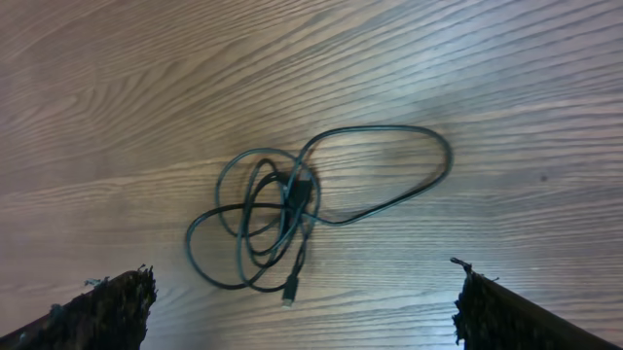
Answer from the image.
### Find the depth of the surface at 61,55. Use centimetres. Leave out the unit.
43.0

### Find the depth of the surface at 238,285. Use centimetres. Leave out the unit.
39.2

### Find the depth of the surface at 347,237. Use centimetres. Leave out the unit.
33.0

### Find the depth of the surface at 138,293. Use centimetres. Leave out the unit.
8.7

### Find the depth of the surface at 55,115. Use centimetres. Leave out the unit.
45.7

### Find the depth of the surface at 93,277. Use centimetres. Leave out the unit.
49.4

